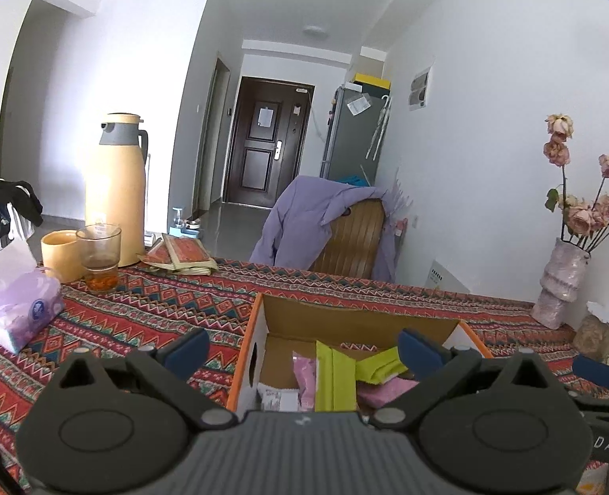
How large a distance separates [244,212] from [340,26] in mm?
2888

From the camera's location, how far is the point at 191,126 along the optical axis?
2765 millimetres

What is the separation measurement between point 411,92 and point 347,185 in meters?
1.621

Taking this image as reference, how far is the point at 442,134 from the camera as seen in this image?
5.471 feet

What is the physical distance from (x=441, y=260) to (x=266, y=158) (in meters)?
3.655

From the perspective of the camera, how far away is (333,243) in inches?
49.07

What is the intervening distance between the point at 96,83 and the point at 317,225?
2.808 meters

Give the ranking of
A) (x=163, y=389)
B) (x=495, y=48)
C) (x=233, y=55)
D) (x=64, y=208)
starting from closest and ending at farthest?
(x=163, y=389), (x=495, y=48), (x=64, y=208), (x=233, y=55)

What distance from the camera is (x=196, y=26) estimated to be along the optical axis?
2.047 metres

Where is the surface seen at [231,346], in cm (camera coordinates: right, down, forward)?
(-10.2, 13.8, 38.7)

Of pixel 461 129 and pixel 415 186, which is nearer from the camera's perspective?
pixel 461 129

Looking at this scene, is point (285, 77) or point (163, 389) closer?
point (163, 389)

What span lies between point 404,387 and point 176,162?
9.211 feet

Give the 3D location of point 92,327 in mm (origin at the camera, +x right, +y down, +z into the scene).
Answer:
(-308, 114, 339)

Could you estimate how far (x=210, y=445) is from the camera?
0.153 ft

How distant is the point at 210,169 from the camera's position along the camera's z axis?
12.555 ft

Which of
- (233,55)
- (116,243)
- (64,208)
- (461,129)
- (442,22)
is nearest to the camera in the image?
(116,243)

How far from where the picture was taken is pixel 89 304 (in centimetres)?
38.6

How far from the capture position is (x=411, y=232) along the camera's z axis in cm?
199.9

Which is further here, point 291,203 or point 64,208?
point 64,208

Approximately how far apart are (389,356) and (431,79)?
86.77 inches

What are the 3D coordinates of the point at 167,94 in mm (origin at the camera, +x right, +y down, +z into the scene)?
(-1248, -1413, 2241)

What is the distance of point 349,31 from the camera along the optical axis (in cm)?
292.6
